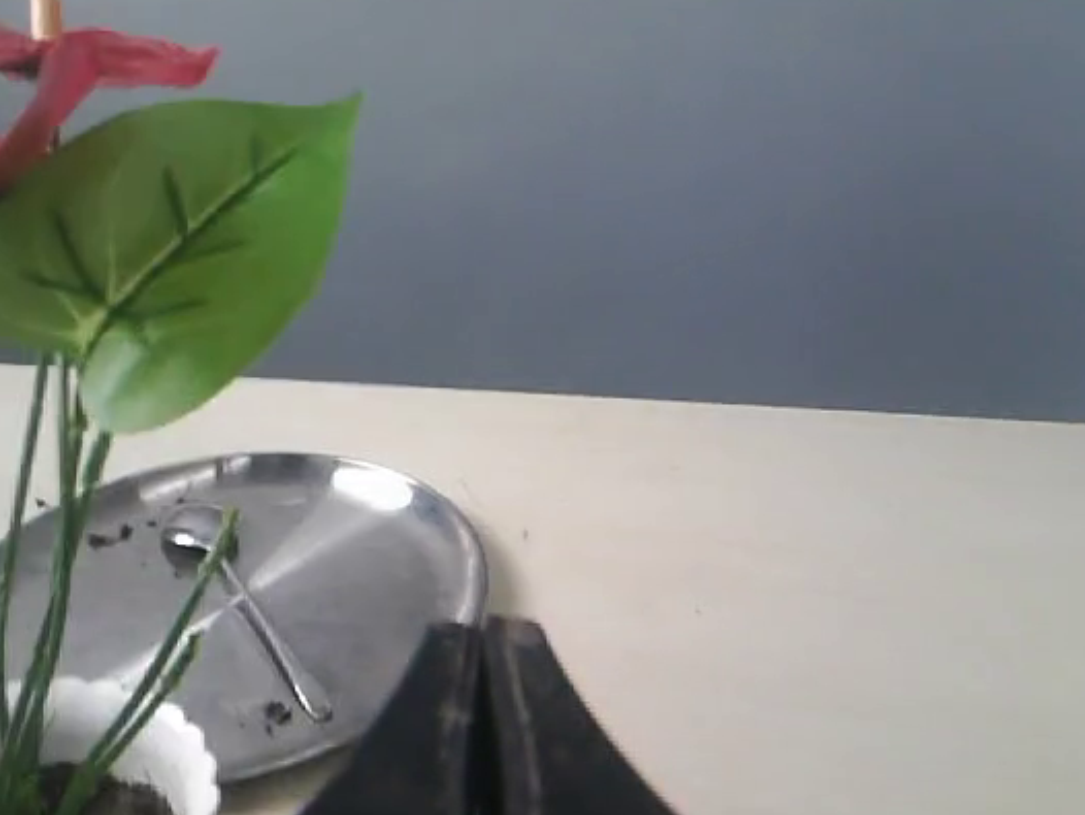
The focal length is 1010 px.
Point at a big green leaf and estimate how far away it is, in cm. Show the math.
Pixel: (163, 246)
Edge pixels: (37, 347), (357, 103)
Apparent size = sqrt((357 - 37)**2 + (347 - 103)**2) = 402 px
Real size ~ 10.3 cm
Distance from the camera = focal length * real size / apparent size = 1010 * 10.3 / 402 = 25.9 cm
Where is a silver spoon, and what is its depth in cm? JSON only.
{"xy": [190, 535], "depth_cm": 55.7}
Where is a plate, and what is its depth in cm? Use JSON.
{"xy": [355, 558], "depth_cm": 53.5}
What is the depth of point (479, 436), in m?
0.66
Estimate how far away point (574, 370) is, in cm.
96.6
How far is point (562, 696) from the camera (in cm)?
9.6
